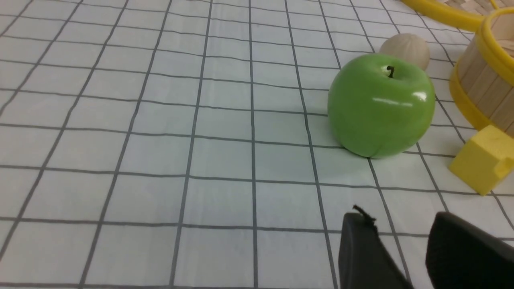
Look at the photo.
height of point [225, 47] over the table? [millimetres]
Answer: Approx. 0 millimeters.
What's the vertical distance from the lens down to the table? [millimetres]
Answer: Approx. 203 millimeters.
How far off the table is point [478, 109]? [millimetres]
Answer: Approx. 15 millimeters.
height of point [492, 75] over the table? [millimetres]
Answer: Approx. 47 millimeters.
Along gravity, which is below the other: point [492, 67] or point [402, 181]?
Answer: Point [402, 181].
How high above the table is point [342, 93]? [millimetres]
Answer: Approx. 50 millimeters.
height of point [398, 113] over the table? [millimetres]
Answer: Approx. 55 millimeters.
